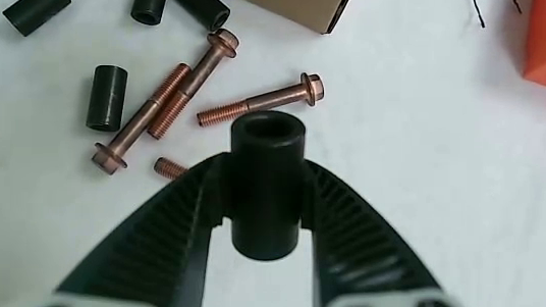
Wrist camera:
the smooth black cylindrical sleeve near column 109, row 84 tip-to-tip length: 4 cm.
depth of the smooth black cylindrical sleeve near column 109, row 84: 25 cm.
